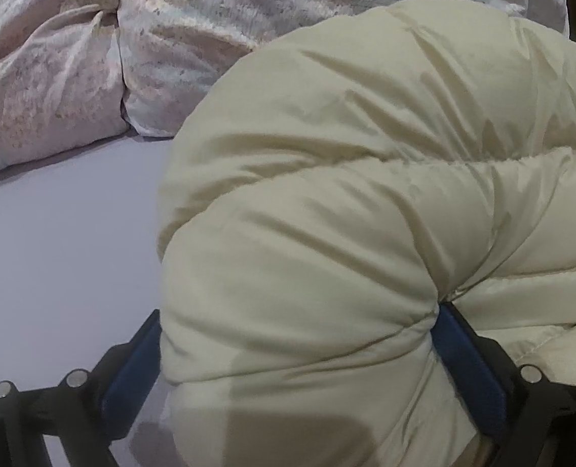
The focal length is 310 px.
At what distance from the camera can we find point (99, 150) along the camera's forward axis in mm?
201

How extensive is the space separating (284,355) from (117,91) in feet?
0.75

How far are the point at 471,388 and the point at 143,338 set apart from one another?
10.0 centimetres

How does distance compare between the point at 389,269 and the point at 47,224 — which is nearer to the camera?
the point at 389,269

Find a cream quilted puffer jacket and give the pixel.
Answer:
(405, 178)

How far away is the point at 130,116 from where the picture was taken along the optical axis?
8.14 inches

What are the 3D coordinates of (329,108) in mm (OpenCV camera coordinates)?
(11, -34, 80)

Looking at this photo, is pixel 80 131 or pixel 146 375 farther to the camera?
pixel 80 131

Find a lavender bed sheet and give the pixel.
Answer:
(9,280)

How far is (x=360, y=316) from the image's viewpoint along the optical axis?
2.84 inches

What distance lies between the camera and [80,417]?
51 mm

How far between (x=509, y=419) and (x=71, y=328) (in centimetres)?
15.7

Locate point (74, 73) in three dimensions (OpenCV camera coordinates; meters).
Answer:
(-0.161, -0.117, 0.168)

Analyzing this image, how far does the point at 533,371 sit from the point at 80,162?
27.3 cm

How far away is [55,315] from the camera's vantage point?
10.6 centimetres

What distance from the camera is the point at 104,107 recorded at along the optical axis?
0.19m

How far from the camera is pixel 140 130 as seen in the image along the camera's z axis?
0.21 metres

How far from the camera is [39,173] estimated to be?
182 millimetres

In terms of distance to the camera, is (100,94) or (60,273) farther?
(100,94)
